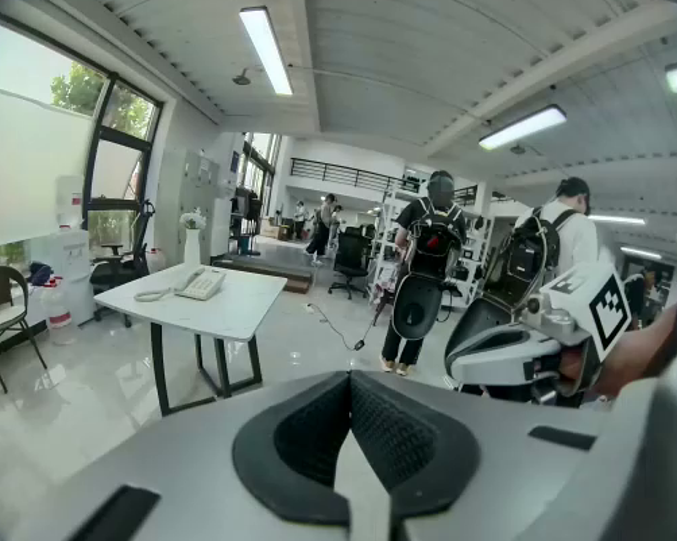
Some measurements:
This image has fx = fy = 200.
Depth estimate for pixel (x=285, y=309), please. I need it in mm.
Roughly 2514 mm from the viewpoint.
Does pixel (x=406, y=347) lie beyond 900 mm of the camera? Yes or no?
yes
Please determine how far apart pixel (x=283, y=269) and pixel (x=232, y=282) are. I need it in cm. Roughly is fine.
I get 261 cm.
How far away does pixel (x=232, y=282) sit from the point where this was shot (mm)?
Pixel (x=232, y=282) sits about 1009 mm away.
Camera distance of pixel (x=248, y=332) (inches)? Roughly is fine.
I'd estimate 24 in.
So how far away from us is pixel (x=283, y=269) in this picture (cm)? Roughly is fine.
The camera is 358 cm from pixel (x=283, y=269).
